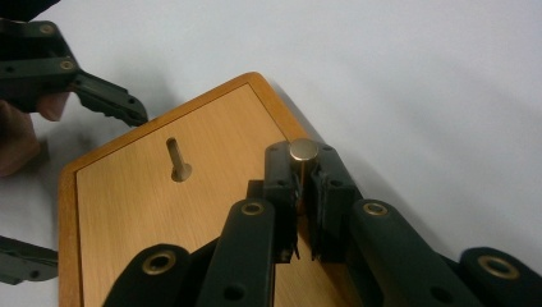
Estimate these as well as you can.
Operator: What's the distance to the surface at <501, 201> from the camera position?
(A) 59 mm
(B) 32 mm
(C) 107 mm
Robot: C
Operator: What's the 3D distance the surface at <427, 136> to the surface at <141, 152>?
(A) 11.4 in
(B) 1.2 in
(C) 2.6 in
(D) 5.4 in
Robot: D
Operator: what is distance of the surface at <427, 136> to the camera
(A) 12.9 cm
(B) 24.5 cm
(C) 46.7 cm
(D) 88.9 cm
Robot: A
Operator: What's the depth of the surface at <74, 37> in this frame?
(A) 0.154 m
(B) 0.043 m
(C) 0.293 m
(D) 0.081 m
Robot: C
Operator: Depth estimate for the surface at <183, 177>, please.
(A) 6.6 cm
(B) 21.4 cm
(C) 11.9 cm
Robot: C
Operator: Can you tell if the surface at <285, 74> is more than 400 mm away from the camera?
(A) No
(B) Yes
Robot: A
